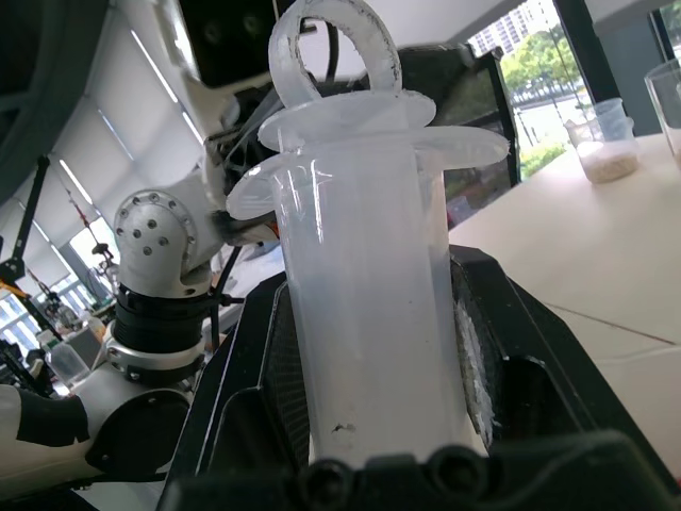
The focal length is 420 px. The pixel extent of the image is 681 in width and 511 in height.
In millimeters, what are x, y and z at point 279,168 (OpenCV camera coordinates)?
(-10, -16, 78)

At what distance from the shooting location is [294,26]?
0.078m

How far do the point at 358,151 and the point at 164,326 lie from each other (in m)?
0.226

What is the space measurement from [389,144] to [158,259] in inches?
7.93

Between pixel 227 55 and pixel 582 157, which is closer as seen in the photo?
pixel 227 55

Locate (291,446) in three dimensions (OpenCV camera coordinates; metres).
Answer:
(-0.007, 0.030, 0.066)

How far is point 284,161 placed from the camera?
0.077 meters

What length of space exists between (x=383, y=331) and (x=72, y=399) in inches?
10.63

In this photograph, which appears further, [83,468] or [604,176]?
[604,176]

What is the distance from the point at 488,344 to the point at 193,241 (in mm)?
211

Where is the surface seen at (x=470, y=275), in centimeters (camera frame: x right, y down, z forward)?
(2.5, 0.4, 7.5)

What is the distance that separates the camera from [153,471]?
0.275 metres

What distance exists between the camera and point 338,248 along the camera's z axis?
7.5cm

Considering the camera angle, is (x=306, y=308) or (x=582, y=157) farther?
(x=582, y=157)

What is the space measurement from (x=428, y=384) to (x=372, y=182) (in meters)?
0.039

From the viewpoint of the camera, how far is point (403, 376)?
3.05 inches

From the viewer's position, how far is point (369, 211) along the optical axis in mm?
74

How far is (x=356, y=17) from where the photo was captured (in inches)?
3.04

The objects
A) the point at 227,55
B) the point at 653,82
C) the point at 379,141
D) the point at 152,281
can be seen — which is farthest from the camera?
the point at 653,82

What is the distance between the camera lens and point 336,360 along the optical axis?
7.8cm

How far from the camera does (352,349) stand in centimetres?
7.7

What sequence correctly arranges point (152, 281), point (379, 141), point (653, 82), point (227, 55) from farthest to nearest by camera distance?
point (653, 82) → point (152, 281) → point (227, 55) → point (379, 141)
